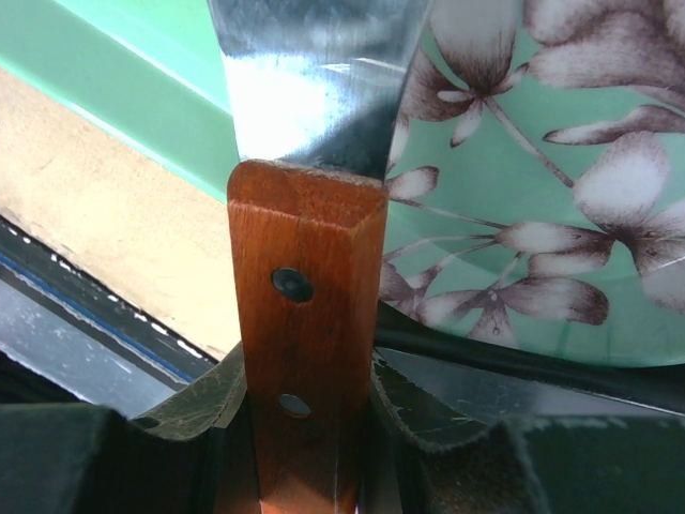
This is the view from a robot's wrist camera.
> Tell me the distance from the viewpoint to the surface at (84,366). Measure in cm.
48 centimetres.
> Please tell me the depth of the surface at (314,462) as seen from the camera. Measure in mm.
100 millimetres.
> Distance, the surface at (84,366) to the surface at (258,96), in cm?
51 centimetres.
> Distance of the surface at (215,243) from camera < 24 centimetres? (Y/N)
Y.
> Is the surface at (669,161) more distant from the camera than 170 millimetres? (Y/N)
N.
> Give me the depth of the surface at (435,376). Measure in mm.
171 millimetres.
